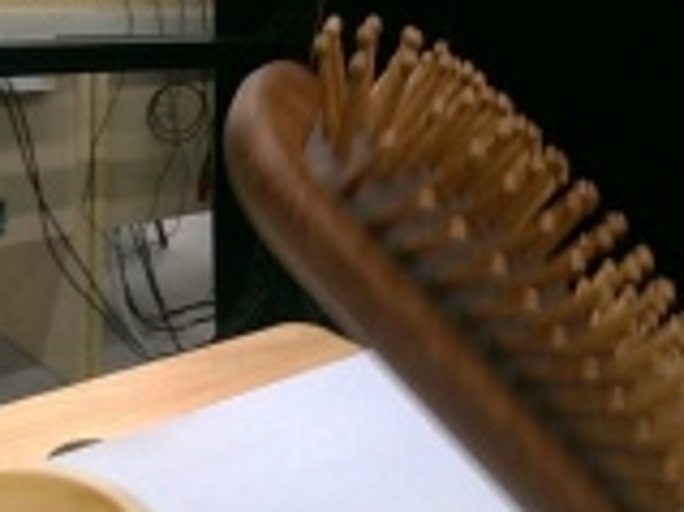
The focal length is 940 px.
Input: How far is the point at column 195, row 256 from where the picture was taken, in feet?
Output: 7.0
Input: Tell me the distance from the viewpoint to the point at column 49, row 45. Use feet.
Output: 3.9
Input: depth of the point at column 139, row 462
Use feet.
Output: 1.6
Input: camera to the point at column 630, row 187 distance pls
Use feet.
Output: 4.5
Input: Would you say the point at column 488, row 70 sits under 9ft away from the camera? (yes/no)
Output: yes
